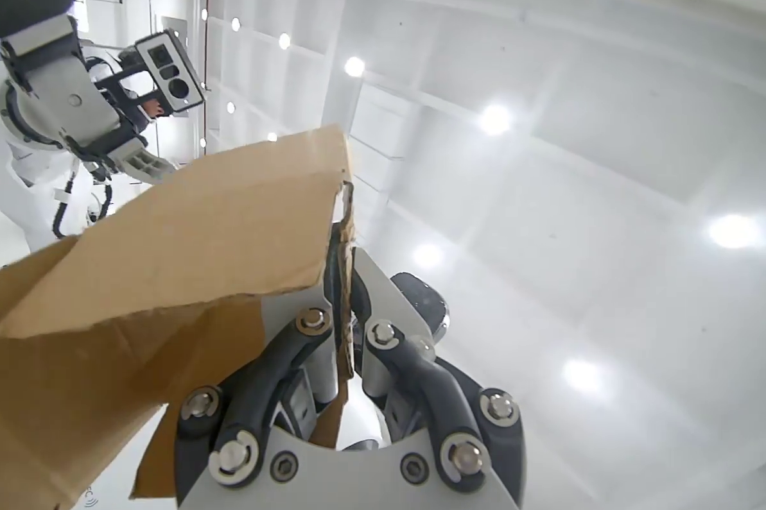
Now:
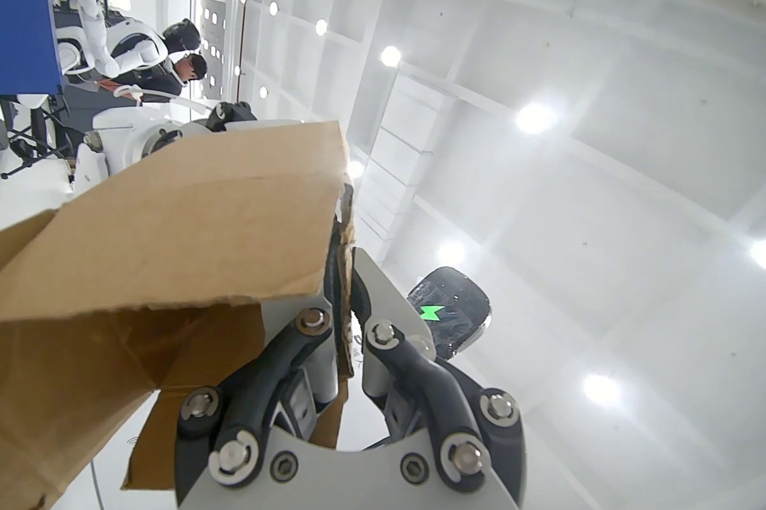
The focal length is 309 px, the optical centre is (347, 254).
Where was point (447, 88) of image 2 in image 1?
[411, 95]
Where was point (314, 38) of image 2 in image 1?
[278, 52]
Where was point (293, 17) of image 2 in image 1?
[256, 32]
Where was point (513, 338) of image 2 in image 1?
[493, 333]
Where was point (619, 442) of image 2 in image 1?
[603, 425]
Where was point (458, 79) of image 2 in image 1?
[421, 85]
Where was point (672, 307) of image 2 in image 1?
[640, 290]
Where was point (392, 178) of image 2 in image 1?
[365, 185]
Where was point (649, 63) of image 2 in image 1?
[599, 61]
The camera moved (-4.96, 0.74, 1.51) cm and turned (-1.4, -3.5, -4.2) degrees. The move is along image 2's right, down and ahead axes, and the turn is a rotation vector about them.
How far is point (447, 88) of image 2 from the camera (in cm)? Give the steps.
Same point in image 1: (411, 95)
Lens distortion: small
With the camera's turn undone = (411, 95) rotated by (1.4, 3.5, 4.2) degrees = (444, 89)
Shift in x = 444 - 447 = -3 px, too small to triangulate
Depth by eye ~ 428.1 cm
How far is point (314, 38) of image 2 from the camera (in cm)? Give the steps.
Same point in image 1: (278, 52)
Lens distortion: small
With the camera's turn undone = (278, 52) rotated by (1.4, 3.5, 4.2) degrees = (312, 39)
Shift in x = 312 - 314 = -2 px, too small to triangulate
Depth by eye ~ 546.8 cm
